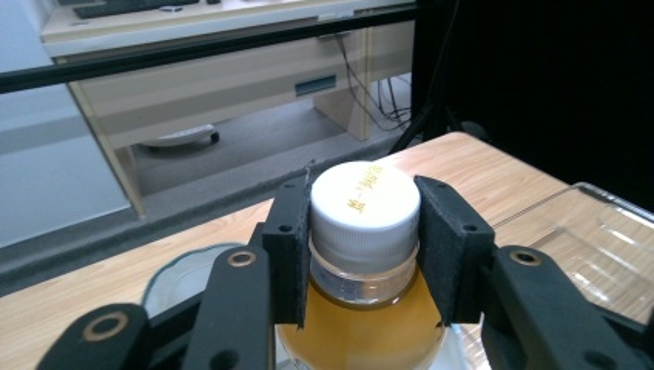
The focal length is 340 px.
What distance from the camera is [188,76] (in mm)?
1291

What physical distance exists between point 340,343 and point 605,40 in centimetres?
141.4

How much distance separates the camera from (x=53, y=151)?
116.3cm

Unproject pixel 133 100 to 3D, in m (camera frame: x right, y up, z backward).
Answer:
(-0.723, 0.314, -1.239)

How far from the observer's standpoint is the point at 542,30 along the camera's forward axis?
4.008ft

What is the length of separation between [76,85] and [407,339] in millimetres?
1406

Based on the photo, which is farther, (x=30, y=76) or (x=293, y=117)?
(x=293, y=117)

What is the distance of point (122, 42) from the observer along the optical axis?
3.540ft

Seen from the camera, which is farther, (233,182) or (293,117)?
(293,117)

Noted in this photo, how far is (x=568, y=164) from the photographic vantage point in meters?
1.295

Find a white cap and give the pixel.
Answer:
(364, 202)

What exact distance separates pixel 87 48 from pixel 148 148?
3.038 feet

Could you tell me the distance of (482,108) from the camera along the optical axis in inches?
62.54

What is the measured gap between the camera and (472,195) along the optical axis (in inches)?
20.91

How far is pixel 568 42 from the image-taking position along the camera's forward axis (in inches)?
45.61

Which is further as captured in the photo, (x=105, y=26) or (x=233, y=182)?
(x=233, y=182)

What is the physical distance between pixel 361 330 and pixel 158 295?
14.31 inches

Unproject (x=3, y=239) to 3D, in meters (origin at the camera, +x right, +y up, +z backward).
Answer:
(-1.195, -0.201, -1.228)
